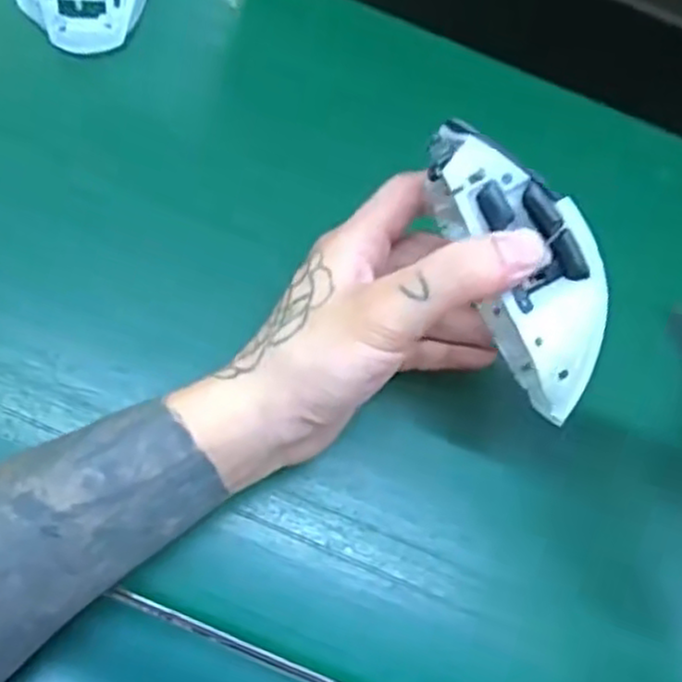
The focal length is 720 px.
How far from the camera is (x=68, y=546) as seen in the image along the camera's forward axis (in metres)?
0.249

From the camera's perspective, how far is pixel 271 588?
1.028 ft

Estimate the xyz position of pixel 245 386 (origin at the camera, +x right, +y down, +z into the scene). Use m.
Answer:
(-0.036, 0.019, 0.263)

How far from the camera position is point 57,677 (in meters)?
0.304

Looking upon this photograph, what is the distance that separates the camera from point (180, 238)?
446 millimetres

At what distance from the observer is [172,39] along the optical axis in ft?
1.306

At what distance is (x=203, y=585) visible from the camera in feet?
1.015

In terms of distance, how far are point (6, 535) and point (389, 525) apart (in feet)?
0.552

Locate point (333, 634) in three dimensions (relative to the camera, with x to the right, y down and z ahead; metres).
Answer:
(-0.005, 0.135, 0.311)

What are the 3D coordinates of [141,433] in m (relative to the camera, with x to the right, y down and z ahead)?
(-0.074, 0.036, 0.255)

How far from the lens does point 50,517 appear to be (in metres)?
0.245

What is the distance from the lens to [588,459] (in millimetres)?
380

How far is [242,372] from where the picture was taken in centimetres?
26.6

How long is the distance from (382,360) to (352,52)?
23.1 cm
